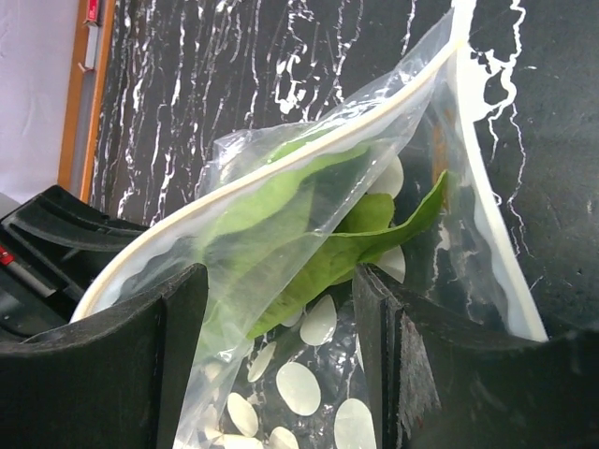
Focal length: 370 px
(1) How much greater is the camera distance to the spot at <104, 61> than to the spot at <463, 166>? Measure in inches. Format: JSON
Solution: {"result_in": 16.4}
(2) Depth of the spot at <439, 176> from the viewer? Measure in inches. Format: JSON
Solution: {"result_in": 6.6}
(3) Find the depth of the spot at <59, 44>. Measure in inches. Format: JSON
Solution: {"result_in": 24.9}
